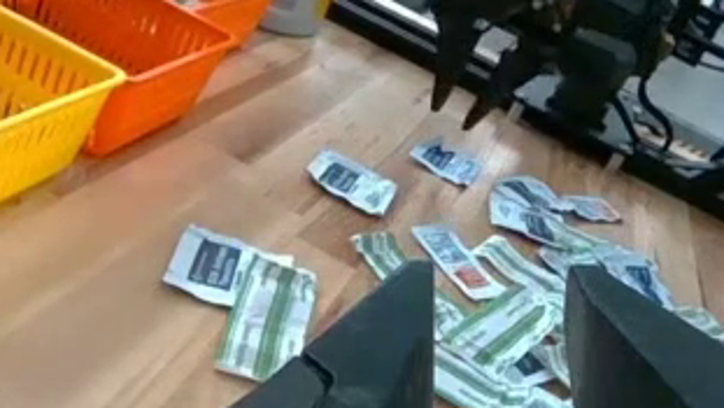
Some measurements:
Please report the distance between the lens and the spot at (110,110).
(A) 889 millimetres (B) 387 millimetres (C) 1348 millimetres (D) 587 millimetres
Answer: B
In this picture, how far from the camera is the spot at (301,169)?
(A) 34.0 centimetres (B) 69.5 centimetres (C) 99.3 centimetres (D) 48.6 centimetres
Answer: D
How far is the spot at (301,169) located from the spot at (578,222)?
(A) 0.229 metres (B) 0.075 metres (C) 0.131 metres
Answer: A
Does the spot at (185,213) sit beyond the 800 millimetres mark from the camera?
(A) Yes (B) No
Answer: B
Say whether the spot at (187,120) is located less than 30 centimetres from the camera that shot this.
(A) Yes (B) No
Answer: B
